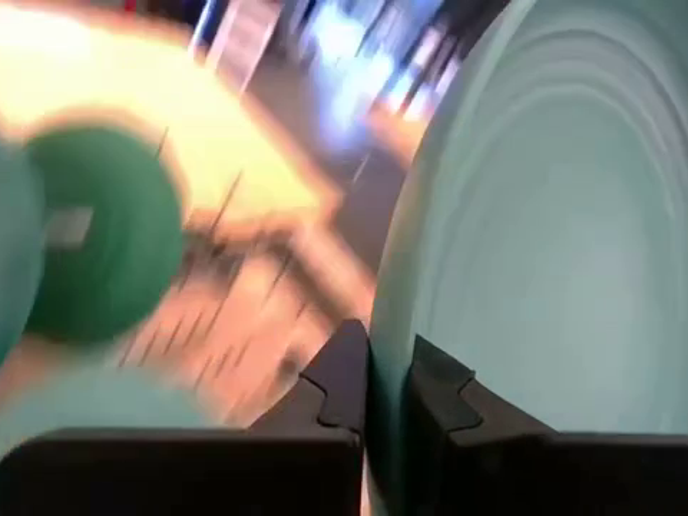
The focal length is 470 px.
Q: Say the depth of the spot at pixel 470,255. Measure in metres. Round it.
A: 0.14 m.
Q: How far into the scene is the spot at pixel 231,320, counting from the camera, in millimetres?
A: 711 mm.
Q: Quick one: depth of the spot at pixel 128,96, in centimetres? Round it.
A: 100 cm.
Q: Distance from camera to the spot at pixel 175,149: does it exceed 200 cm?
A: No.
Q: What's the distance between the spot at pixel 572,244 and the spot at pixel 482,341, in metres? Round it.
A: 0.06 m.
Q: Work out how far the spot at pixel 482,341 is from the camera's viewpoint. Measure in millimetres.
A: 140 mm.
